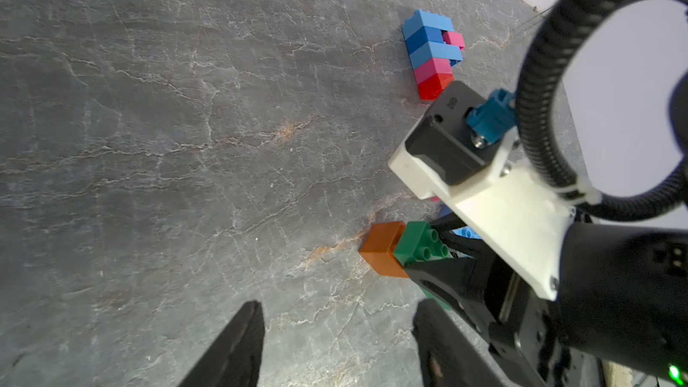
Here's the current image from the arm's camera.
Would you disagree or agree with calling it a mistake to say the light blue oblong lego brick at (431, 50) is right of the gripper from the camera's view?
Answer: Disagree.
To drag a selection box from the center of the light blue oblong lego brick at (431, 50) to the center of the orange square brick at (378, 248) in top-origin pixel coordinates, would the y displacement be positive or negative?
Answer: Positive.
